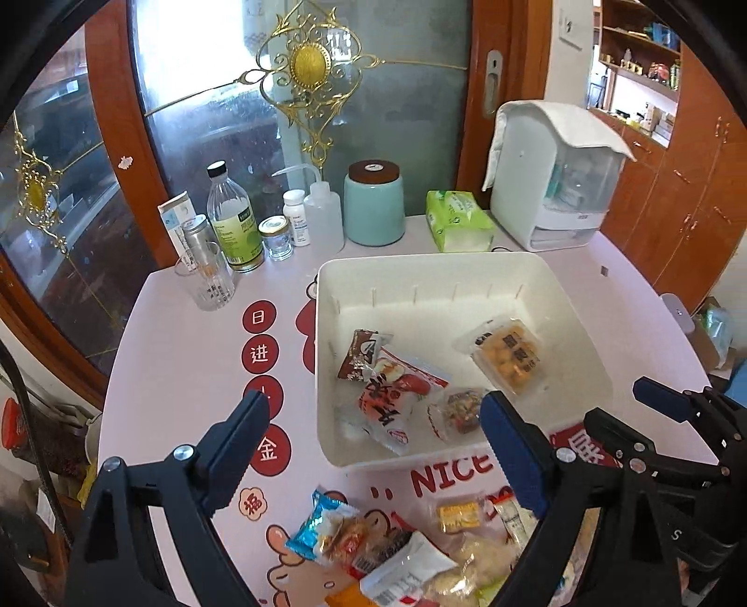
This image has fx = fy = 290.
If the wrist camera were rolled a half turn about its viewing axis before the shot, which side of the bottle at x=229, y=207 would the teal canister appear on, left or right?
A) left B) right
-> A
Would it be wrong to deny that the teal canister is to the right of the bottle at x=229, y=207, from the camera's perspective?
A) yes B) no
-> A
